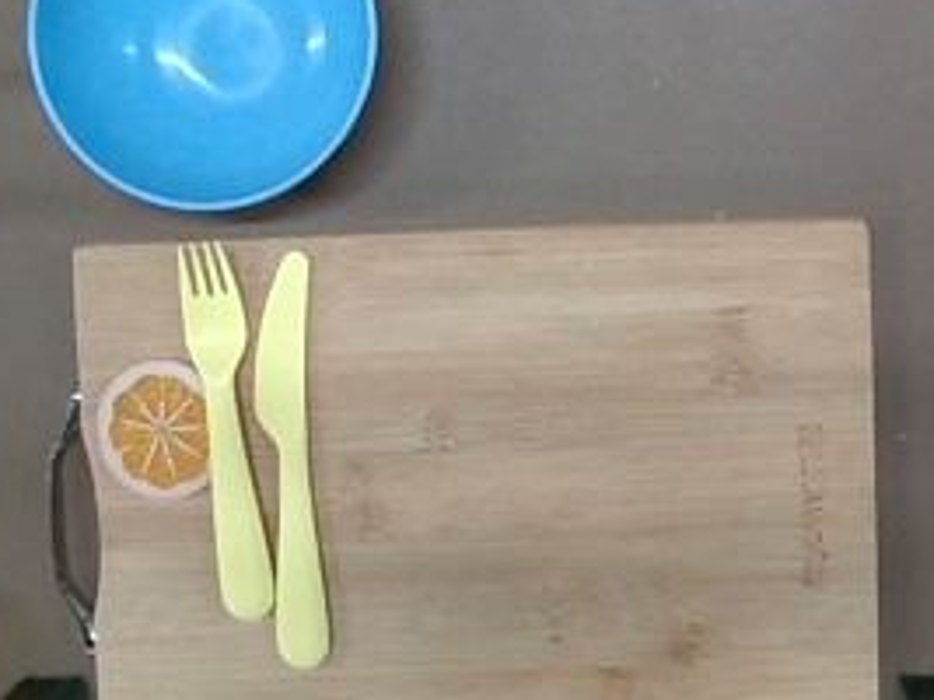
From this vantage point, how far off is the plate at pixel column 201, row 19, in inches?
21.7 in.
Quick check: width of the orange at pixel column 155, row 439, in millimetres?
46 mm.
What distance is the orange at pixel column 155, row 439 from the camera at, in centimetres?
56.1 cm.
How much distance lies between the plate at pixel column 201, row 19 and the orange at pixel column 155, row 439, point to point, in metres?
0.174 m.
